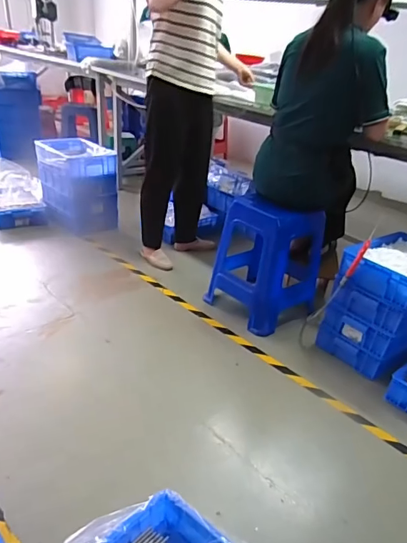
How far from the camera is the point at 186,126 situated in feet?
7.083

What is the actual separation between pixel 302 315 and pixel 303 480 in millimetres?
1012

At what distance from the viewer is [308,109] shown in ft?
5.528

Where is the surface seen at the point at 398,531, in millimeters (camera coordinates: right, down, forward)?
(566, 751, 1061)

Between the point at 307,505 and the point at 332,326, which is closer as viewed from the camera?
the point at 307,505

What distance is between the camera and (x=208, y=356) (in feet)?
5.176

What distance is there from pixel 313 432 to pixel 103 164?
180.2 centimetres

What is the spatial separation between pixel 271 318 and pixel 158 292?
54.9 cm

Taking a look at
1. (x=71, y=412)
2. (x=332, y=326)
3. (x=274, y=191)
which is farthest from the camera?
(x=274, y=191)

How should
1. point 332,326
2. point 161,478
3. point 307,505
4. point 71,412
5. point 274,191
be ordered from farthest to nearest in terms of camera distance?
point 274,191 → point 332,326 → point 71,412 → point 161,478 → point 307,505

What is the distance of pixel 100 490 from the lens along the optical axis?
1076 millimetres

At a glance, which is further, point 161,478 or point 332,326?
point 332,326

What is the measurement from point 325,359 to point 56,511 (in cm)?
113.9

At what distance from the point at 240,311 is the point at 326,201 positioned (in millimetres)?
578

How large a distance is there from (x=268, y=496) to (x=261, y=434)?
300 mm

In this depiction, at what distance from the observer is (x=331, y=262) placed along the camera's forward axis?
2.317 meters

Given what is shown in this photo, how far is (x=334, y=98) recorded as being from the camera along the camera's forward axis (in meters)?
1.633

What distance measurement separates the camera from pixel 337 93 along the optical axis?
1.628 metres

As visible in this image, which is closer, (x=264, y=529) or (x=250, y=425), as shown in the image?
(x=264, y=529)

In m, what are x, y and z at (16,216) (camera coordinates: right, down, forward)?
(-1.042, -0.263, 2.444)

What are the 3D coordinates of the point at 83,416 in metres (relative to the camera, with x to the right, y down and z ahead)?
(-0.402, 0.491, 1.306)

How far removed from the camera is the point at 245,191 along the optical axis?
99.68 inches

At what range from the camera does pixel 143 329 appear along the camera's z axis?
5.525 ft
